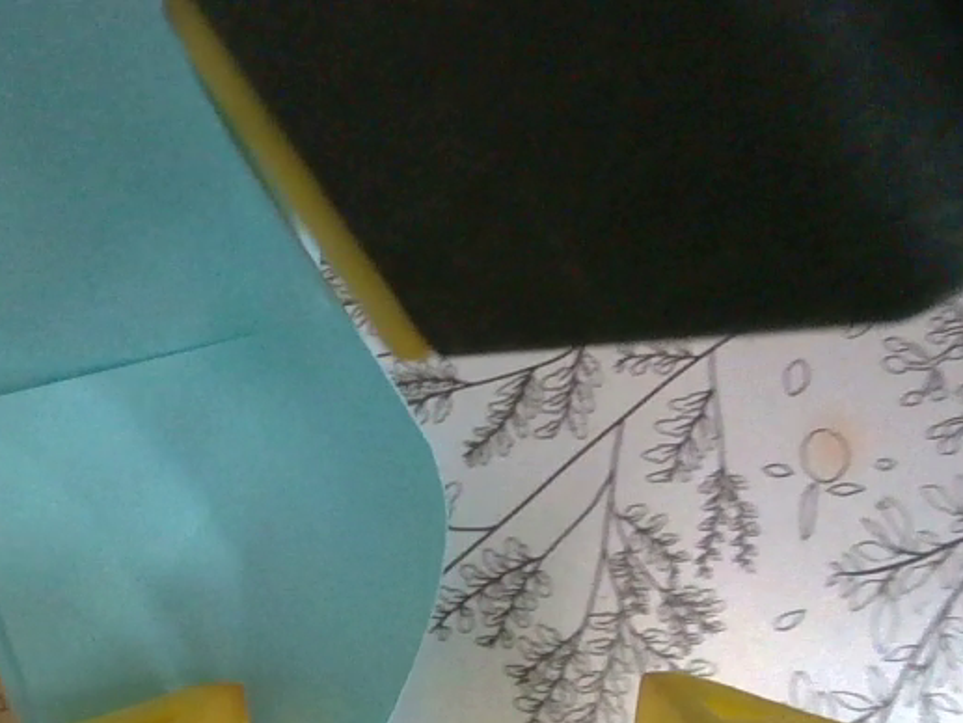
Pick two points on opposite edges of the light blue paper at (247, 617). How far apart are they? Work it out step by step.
Actual size ≈ 5.9 cm
Edge pixels: (6, 681), (438, 568)
Size in pixels = √((438 - 6)² + (681 - 568)²) = 447 px
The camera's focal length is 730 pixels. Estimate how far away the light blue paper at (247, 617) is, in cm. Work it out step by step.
Depth = focal length · actual size / size in pixels = 730 · 5.9 / 447 = 9.6 cm
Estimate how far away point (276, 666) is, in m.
0.100
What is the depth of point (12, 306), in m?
0.099
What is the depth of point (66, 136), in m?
0.102
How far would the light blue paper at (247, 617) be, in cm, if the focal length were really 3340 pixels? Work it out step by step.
Depth = focal length · actual size / size in pixels = 3340 · 5.9 / 447 = 44.1 cm
